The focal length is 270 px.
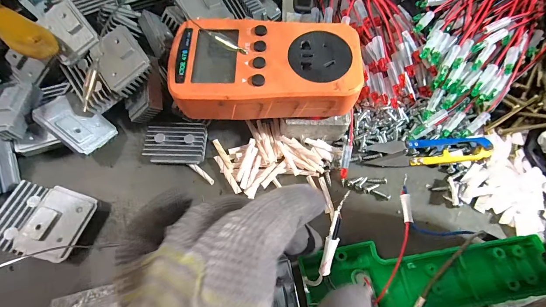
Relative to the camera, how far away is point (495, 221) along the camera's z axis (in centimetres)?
20.8

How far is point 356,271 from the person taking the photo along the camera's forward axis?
181mm

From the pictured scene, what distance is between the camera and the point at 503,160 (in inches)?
8.51

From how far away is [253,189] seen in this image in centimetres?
21.0

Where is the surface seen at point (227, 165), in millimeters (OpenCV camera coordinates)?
(-37, 9, 215)

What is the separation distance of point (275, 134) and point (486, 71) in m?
0.173

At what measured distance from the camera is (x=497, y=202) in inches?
8.28

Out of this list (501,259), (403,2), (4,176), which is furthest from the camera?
(403,2)

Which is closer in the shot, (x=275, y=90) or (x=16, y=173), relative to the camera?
(x=275, y=90)

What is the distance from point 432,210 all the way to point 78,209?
0.267 meters

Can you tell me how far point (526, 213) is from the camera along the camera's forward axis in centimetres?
20.4

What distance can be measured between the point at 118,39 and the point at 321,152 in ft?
0.562

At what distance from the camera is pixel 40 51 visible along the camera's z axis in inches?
6.73

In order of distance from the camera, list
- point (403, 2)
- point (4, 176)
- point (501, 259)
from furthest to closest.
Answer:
point (403, 2)
point (4, 176)
point (501, 259)

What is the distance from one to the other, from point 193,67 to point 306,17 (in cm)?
11.5

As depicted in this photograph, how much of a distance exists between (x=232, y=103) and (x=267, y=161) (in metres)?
0.060

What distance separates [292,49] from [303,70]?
1.9 centimetres

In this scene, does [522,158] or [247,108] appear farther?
[522,158]

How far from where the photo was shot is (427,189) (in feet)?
0.711

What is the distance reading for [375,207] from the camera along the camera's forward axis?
20.8 centimetres

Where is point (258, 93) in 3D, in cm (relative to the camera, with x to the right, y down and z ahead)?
(-0.9, -3.8, 16.9)

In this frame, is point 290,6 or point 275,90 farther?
point 290,6

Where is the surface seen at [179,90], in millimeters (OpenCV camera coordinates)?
(-60, -41, 170)
